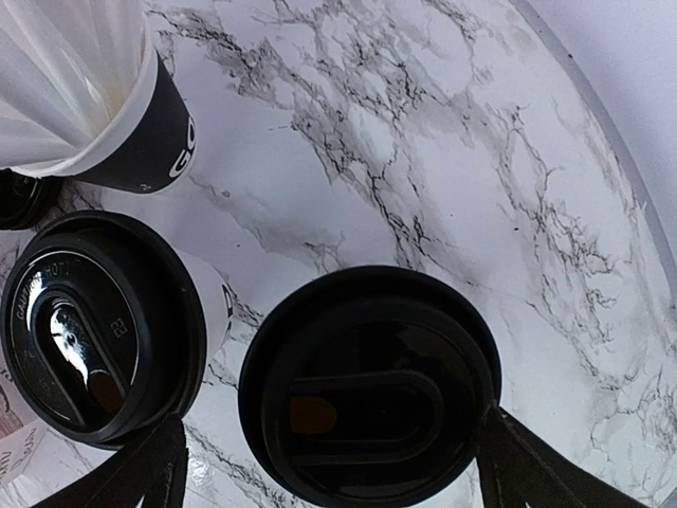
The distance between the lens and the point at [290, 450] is 3.9 in.
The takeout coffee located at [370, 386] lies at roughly 3.9 in from the camera.
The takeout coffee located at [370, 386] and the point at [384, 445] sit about 0.8 in from each other.
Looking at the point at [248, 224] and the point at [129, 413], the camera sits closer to the point at [129, 413].
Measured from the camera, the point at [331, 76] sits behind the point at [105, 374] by 5.1 in.
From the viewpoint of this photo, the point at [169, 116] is 6.3 in away.
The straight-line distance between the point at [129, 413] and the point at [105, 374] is 0.7 in.
